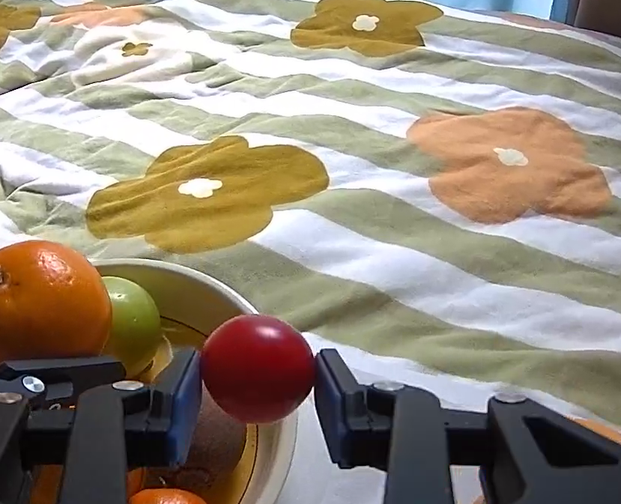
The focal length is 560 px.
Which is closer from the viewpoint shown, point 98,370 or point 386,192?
point 98,370

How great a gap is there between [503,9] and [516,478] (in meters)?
1.490

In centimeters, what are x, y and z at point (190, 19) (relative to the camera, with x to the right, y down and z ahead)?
(-24.6, -48.9, 108.5)

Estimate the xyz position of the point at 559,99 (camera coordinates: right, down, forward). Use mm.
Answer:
(408, -241, 819)

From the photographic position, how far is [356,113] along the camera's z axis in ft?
2.645

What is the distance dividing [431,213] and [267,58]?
0.500m

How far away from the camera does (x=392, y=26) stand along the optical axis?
3.301 ft

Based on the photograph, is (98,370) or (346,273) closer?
(98,370)

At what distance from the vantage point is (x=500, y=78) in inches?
34.12

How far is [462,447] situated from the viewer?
0.096 meters

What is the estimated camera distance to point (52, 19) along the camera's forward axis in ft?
3.611

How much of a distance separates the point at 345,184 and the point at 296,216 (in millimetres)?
88

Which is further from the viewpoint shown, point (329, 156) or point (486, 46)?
point (486, 46)

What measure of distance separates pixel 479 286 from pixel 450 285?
0.108 feet

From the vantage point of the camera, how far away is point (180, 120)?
849 mm

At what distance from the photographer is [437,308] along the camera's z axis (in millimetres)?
561

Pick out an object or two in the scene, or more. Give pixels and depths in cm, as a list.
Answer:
- green apple (135, 320): 25.6 cm
- small red round fruit (258, 368): 14.4 cm
- bowl (270, 443): 23.5 cm
- green-striped flowered quilt (397, 129): 77.5 cm

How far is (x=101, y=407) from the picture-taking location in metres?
0.094
